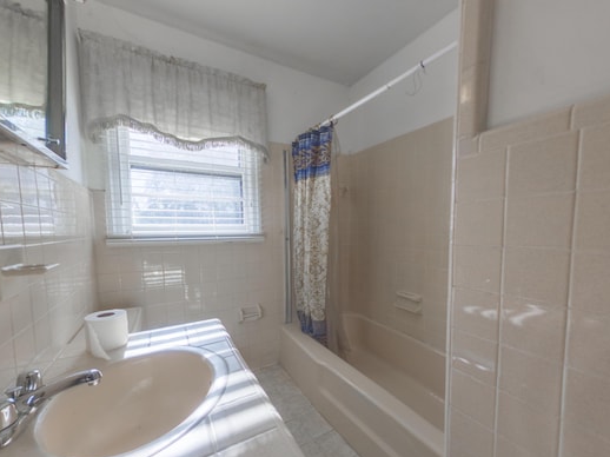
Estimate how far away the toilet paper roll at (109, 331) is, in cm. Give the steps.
Edges: (107, 309), (107, 359)
Real size ≈ 16.2 cm
Size in pixels = 359 − 309 = 50 px
Focal length ≈ 250 px
Depth = focal length × real size / size in pixels = 250 × 16.2 / 50 = 81.0 cm
